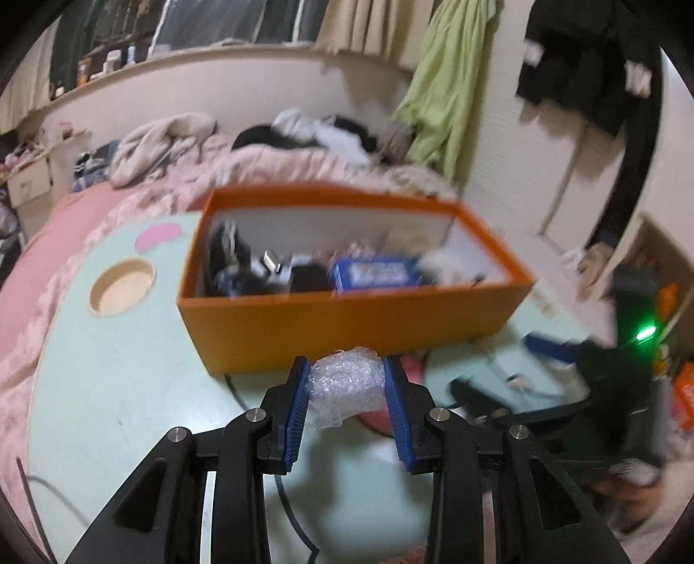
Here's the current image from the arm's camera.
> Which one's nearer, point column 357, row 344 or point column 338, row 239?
point column 357, row 344
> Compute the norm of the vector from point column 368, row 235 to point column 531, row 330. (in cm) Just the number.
19.5
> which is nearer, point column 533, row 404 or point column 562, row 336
point column 533, row 404
